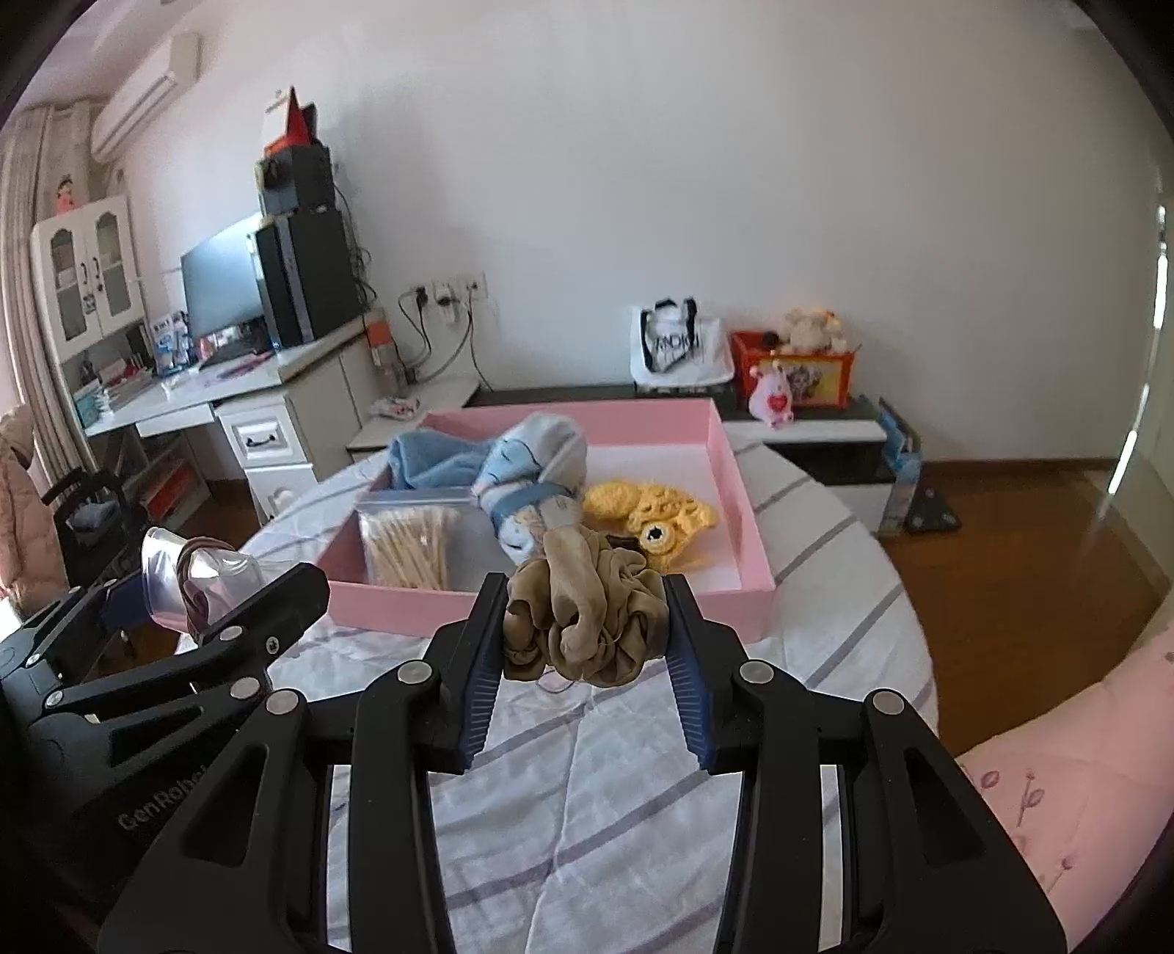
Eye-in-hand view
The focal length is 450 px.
Along the viewing direction, how far away is the pink box @ (666,442) (centimetres)?
44.9
With the gripper opened to 5 centimeters, will the tan scrunchie @ (588,610) fit between the fingers? True or false?
true
distance from camera to the tan scrunchie @ (588,610) (centimetres)?
9.6
